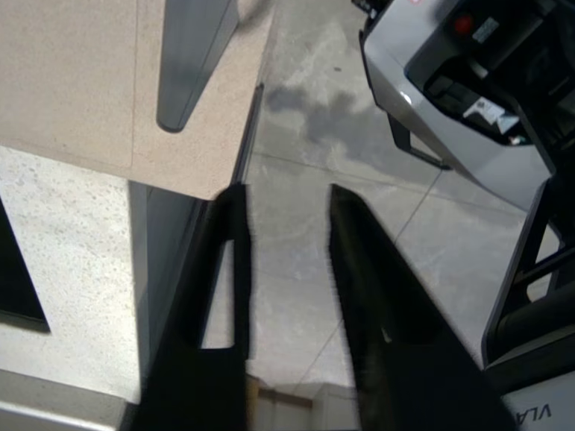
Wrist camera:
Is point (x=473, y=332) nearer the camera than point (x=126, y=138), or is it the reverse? point (x=126, y=138)
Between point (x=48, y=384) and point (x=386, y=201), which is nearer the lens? point (x=48, y=384)
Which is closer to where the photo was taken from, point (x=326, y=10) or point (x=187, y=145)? point (x=187, y=145)
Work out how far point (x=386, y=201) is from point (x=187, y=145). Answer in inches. 50.5 inches
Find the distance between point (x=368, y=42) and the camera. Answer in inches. 33.3 inches
